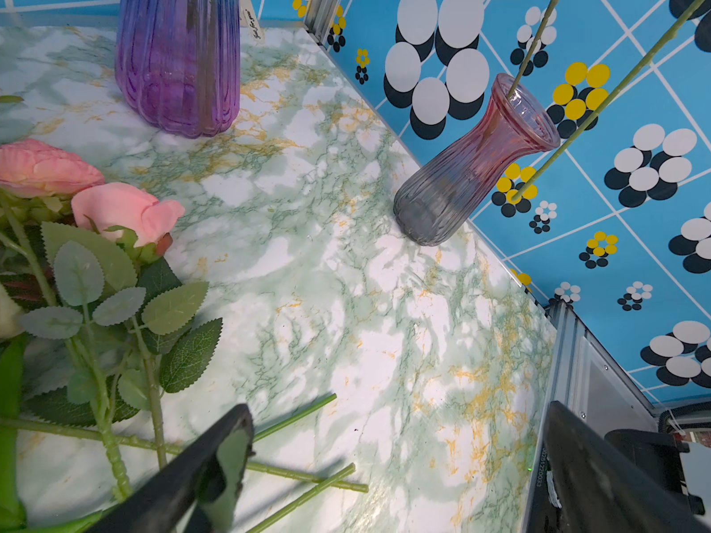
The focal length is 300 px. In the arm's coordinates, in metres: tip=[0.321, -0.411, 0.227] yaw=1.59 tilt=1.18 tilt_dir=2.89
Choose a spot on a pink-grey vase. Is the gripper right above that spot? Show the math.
Pink-grey vase: at (469, 161)
Going straight down, the gripper lands at: (250, 459)
Gap right in the picture ≈ 0.147 m
Gap up in the picture ≈ 0.279 m
Picture right, in the arm's axes = (cos(yaw), sin(yaw)) = (cos(1.59), sin(1.59)) = (-0.019, 1.000)
Picture up, in the arm's axes = (-sin(yaw), cos(yaw)) = (-1.000, -0.019)
Move = gap right * picture right + gap up * picture up = 0.147 * (-0.019, 1.000) + 0.279 * (-1.000, -0.019) = (-0.282, 0.142) m
Goal = tip + move = (0.321, -0.411) + (-0.282, 0.142) = (0.039, -0.269) m
Length of the move = sqrt((-0.282)^2 + 0.142^2) = 0.316 m
Lined up (within 0.02 m)? 0.316 >= 0.02, so no
